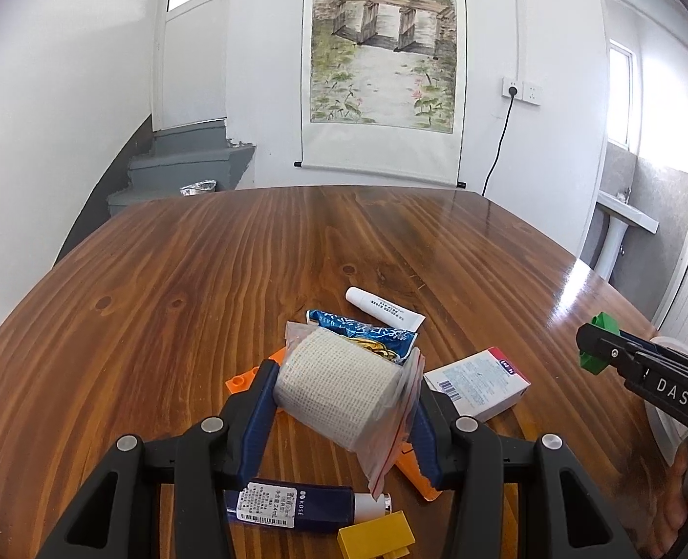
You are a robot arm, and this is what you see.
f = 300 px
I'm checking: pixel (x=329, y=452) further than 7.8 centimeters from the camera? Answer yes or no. Yes.
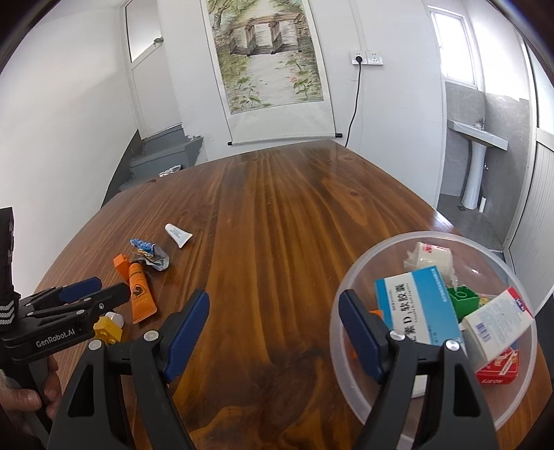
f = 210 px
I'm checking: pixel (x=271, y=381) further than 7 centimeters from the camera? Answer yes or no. Yes.
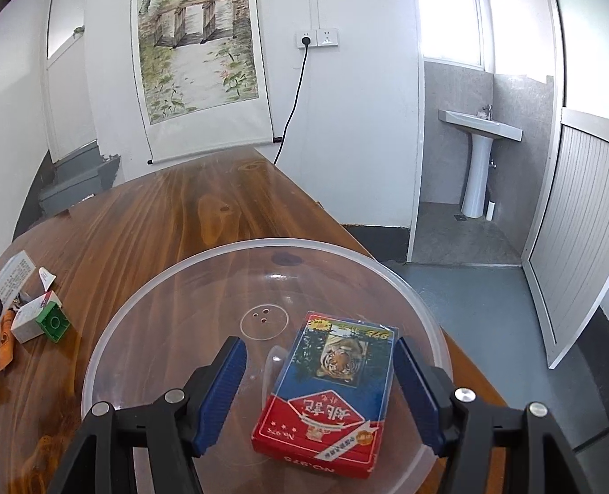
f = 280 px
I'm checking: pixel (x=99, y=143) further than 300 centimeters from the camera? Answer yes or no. No.
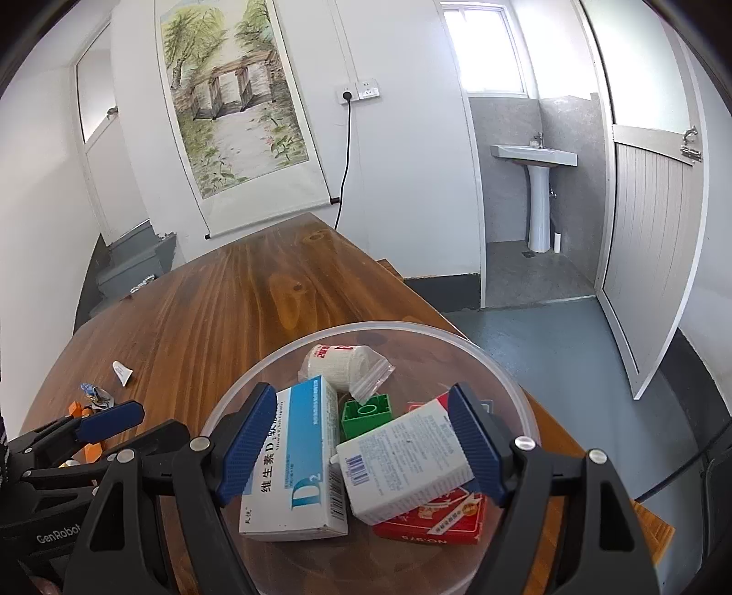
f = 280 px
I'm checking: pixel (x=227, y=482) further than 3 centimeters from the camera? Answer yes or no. Yes.
